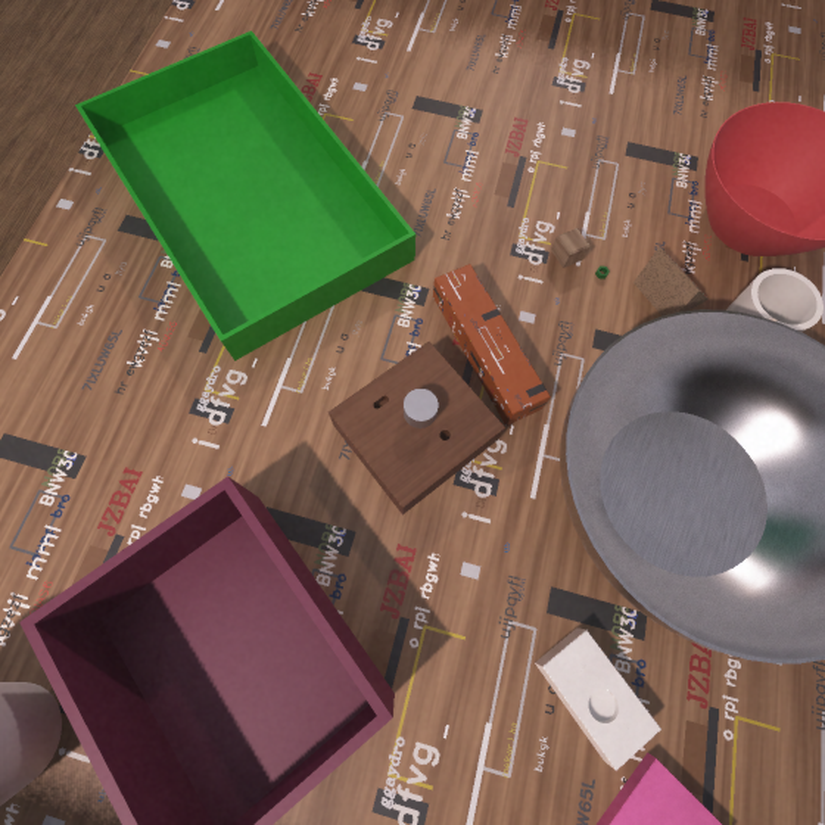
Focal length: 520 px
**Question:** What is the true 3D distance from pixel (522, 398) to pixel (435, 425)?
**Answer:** 3 in

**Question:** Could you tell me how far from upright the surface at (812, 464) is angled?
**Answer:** 43 degrees

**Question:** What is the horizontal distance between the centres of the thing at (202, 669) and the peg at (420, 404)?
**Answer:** 8 in

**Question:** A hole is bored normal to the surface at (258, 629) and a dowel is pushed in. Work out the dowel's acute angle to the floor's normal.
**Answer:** 0 degrees

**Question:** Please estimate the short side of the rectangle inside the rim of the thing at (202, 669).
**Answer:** 5 in

